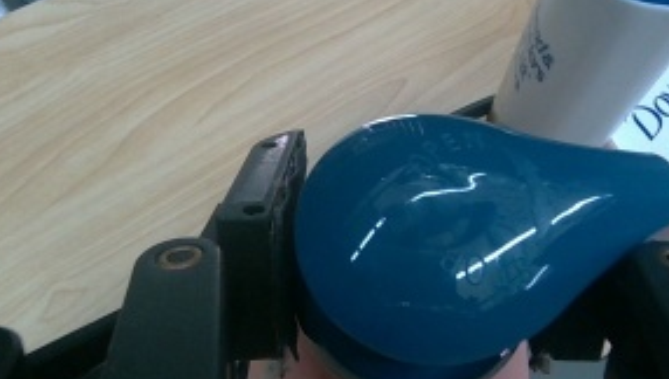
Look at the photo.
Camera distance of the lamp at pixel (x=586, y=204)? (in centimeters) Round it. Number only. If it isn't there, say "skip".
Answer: skip
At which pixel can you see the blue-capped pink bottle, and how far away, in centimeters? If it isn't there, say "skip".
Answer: (x=464, y=237), 7 centimetres
